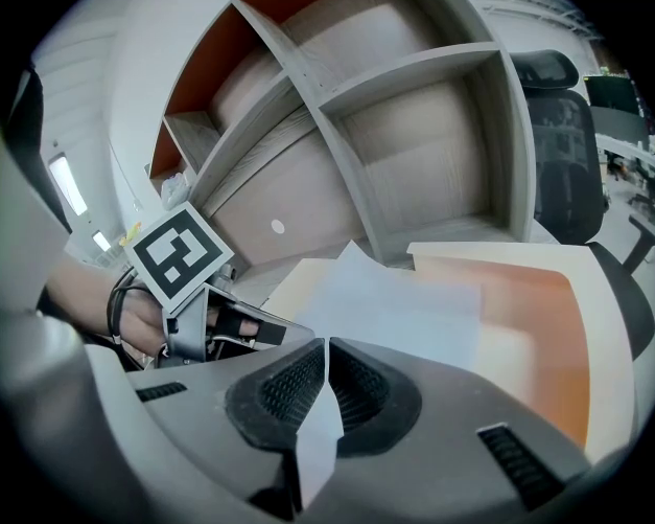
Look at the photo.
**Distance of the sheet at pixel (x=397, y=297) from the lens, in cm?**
The sheet at pixel (x=397, y=297) sits about 21 cm away.

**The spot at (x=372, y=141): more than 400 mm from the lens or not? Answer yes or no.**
No

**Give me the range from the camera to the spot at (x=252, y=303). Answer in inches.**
Around 16 in.

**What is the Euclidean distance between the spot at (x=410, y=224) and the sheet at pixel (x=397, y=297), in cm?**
Roughly 21 cm.

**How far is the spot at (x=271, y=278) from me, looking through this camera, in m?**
Approximately 0.47 m.

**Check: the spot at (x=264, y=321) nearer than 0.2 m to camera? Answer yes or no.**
Yes

